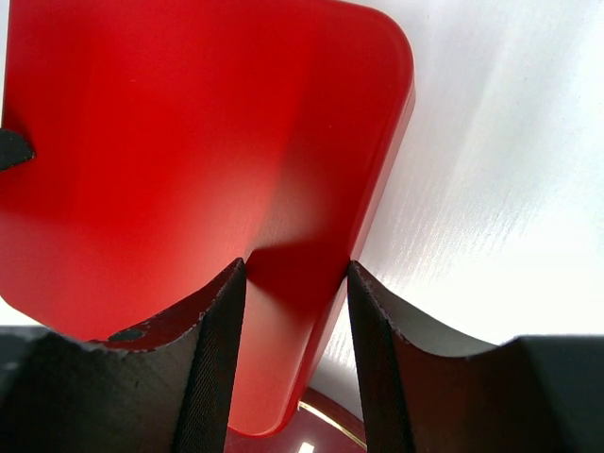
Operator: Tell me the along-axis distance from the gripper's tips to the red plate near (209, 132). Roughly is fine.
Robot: Approximately 4 centimeters.
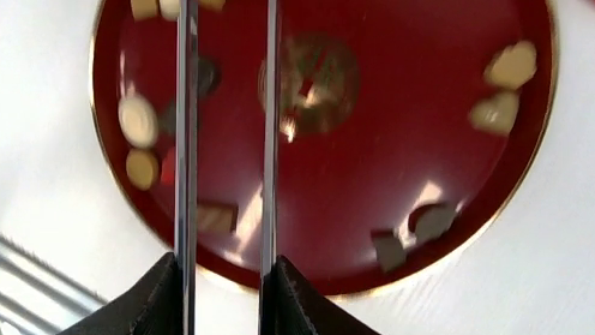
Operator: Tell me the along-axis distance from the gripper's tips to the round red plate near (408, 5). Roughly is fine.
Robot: Approximately 22 centimeters.
